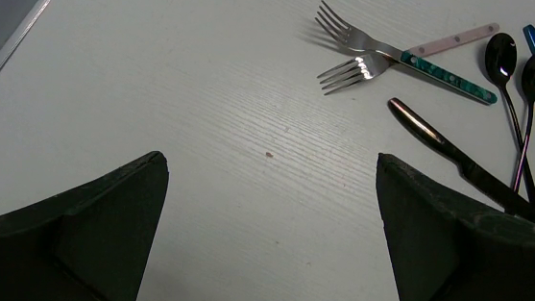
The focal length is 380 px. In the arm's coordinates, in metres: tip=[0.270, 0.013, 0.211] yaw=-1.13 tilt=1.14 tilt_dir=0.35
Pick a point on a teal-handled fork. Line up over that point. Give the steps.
Teal-handled fork: at (449, 76)
Where the gripper would land: (239, 189)
Error right in the image ≈ 0.207 m
Error up in the image ≈ 0.113 m
Image right, in the arm's axes = (cos(yaw), sin(yaw)) = (cos(-1.13), sin(-1.13)) = (0.427, -0.904)
Image up, in the arm's axes = (-sin(yaw), cos(yaw)) = (0.904, 0.427)
Move = error right × image right + error up × image up = 0.207 × (0.427, -0.904) + 0.113 × (0.904, 0.427) = (0.191, -0.139) m
Target = tip + move = (0.270, 0.013) + (0.191, -0.139) = (0.461, -0.126) m
Length of the move = √(0.191² + (-0.139)²) = 0.236 m
Lined up already (within 0.02 m)? 0.236 ≥ 0.02, so no
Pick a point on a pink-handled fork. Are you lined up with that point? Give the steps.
Pink-handled fork: at (459, 37)
Where the gripper would land: (239, 189)
Error right in the image ≈ 0.227 m
Error up in the image ≈ 0.160 m
Image right, in the arm's axes = (cos(yaw), sin(yaw)) = (cos(-1.13), sin(-1.13)) = (0.427, -0.904)
Image up, in the arm's axes = (-sin(yaw), cos(yaw)) = (0.904, 0.427)
Move = error right × image right + error up × image up = 0.227 × (0.427, -0.904) + 0.160 × (0.904, 0.427) = (0.242, -0.137) m
Target = tip + move = (0.270, 0.013) + (0.242, -0.137) = (0.512, -0.124) m
Length of the move = √(0.242² + (-0.137)²) = 0.278 m
Lined up (within 0.02 m)? 0.278 ≥ 0.02, so no
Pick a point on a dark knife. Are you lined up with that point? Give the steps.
Dark knife: at (454, 155)
Where the gripper would land: (239, 189)
Error right in the image ≈ 0.211 m
Error up in the image ≈ 0.034 m
Image right, in the arm's axes = (cos(yaw), sin(yaw)) = (cos(-1.13), sin(-1.13)) = (0.427, -0.904)
Image up, in the arm's axes = (-sin(yaw), cos(yaw)) = (0.904, 0.427)
Move = error right × image right + error up × image up = 0.211 × (0.427, -0.904) + 0.034 × (0.904, 0.427) = (0.121, -0.176) m
Target = tip + move = (0.270, 0.013) + (0.121, -0.176) = (0.391, -0.163) m
Length of the move = √(0.121² + (-0.176)²) = 0.214 m
Lined up (within 0.02 m)? 0.214 ≥ 0.02, so no
